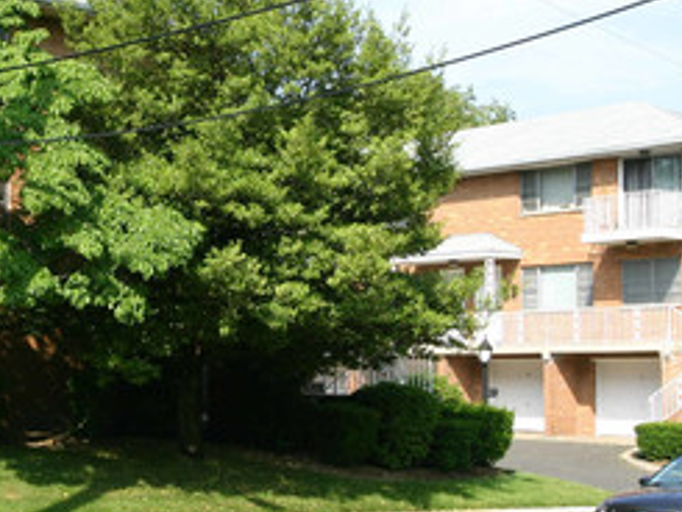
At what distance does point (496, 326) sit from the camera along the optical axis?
38.2 metres

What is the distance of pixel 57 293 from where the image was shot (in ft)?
55.9

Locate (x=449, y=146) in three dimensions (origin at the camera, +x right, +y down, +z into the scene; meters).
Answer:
(1.62, -1.67, 21.23)

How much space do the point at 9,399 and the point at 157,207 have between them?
26.6 feet

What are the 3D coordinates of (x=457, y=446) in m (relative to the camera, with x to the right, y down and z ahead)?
(2.02, 3.36, 25.07)

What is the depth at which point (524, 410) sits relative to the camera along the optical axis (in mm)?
38969

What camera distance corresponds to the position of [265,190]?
1813 cm

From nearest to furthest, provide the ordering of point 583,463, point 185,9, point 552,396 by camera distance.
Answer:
point 185,9 → point 583,463 → point 552,396

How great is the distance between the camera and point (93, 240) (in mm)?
16257

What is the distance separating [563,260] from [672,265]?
3039 mm

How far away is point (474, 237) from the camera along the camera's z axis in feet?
128

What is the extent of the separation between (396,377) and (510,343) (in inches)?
158

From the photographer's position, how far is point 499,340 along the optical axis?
3802 cm

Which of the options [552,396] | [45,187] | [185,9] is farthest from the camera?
[552,396]

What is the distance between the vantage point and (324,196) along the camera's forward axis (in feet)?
62.3

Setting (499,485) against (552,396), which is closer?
(499,485)

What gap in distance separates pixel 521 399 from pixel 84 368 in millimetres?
18185

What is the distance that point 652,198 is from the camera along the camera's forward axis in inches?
1418

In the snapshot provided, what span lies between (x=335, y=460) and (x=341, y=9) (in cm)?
845

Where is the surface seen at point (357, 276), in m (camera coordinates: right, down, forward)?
(0.21, 0.27, 18.52)

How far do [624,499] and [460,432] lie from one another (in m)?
8.18

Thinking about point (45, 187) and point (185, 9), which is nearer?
point (45, 187)

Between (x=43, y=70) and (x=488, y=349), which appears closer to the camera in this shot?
(x=43, y=70)
